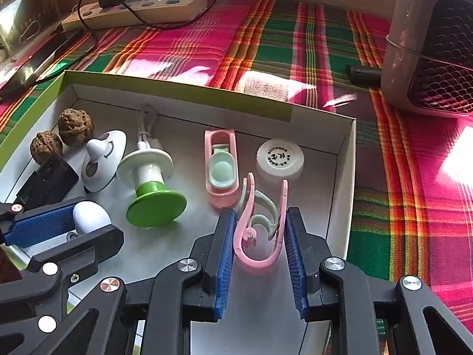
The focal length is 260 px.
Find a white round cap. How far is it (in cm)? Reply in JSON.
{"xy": [280, 160], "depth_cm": 14.1}
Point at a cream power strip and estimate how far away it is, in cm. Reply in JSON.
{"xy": [183, 5], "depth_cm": 28.5}
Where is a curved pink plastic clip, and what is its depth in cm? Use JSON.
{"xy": [243, 235], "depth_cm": 10.9}
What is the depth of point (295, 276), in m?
0.08
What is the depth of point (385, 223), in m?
0.14
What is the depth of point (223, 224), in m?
0.10
